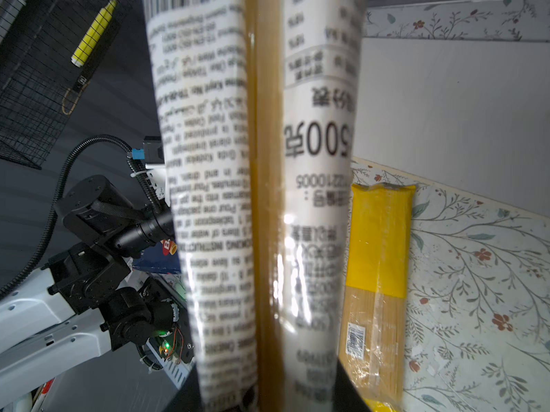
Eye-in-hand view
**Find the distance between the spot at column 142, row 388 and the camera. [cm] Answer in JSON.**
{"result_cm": 50}

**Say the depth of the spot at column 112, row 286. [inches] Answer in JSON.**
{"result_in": 13}

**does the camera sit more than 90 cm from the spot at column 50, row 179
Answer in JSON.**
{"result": false}

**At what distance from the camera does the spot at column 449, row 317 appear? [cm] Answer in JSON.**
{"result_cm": 31}

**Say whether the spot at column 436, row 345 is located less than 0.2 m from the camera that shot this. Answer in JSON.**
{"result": false}

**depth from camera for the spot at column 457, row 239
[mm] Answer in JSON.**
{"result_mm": 330}

